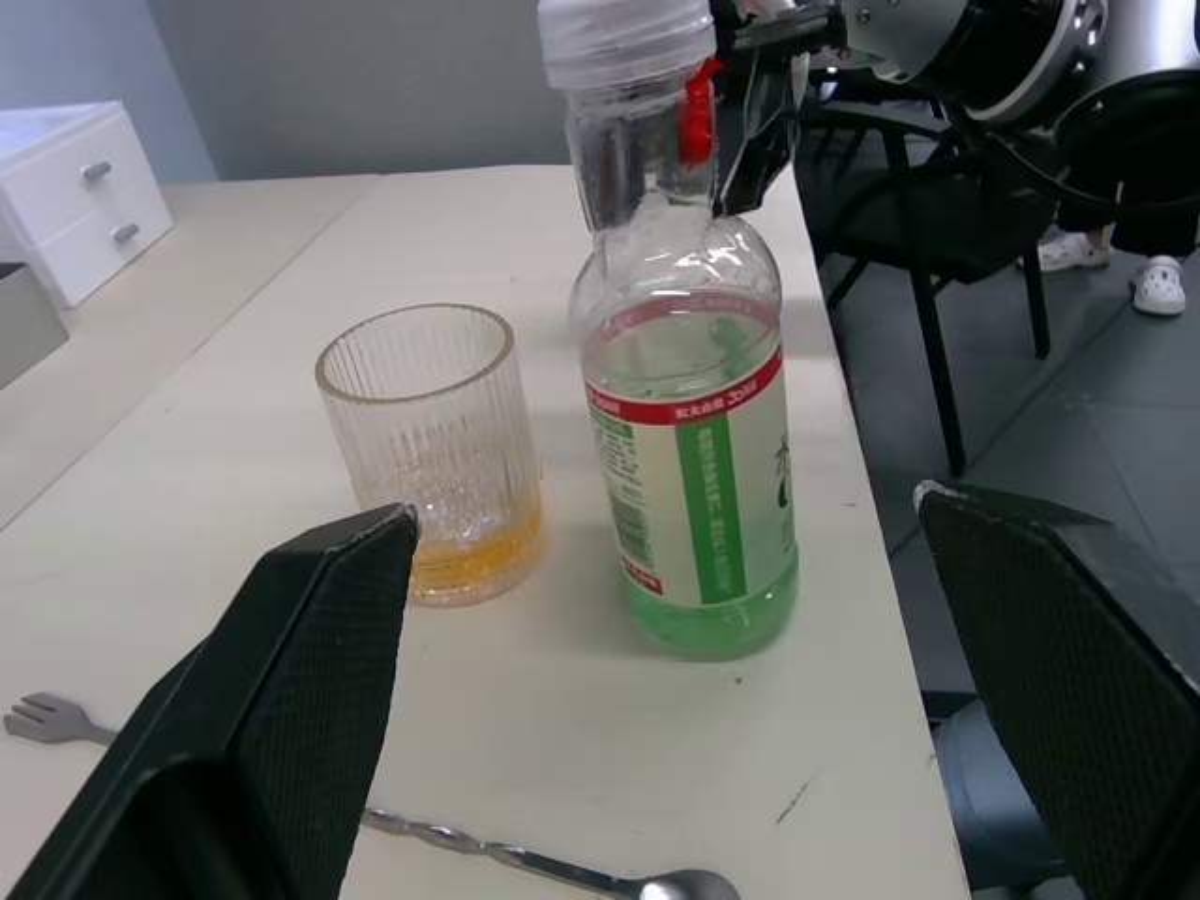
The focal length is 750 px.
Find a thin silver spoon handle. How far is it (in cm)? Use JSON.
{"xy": [381, 820], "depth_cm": 21.9}
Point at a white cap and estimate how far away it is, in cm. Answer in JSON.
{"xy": [597, 42], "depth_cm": 16.0}
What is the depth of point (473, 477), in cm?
25.0
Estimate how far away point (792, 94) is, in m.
0.234
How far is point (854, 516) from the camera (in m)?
0.307
